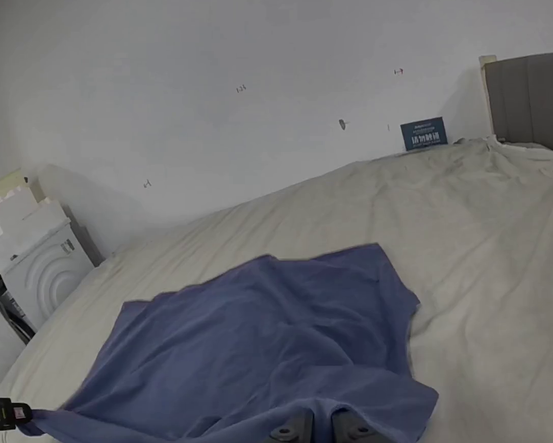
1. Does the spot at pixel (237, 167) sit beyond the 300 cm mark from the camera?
No
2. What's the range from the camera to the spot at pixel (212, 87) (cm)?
~118.5 cm
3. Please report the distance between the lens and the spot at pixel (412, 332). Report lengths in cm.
~28.9 cm
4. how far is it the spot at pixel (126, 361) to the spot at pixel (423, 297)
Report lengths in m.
~0.514 m
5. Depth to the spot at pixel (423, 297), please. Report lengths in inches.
~12.9 in
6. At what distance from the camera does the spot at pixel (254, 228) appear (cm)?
~83.0 cm
